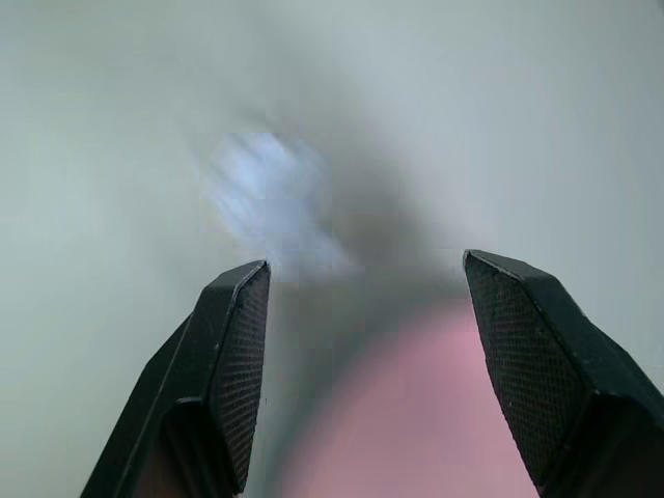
Query: In this picture, how far from the camera is the surface at x=234, y=286? Reply in plain English.
Result: The distance between the lens and the surface at x=234, y=286 is 7.5 cm.
Query: Would the surface at x=578, y=469 be farther from the viewpoint than the surface at x=488, y=340? Return a boolean.
Result: false
Query: distance camera the surface at x=233, y=326
Reply in plain English.
Result: The distance from the camera to the surface at x=233, y=326 is 6.9 cm.
Query: what is distance of the surface at x=495, y=356 to the camera
Reply in plain English.
Result: Seen from the camera, the surface at x=495, y=356 lies at a depth of 8.6 cm.
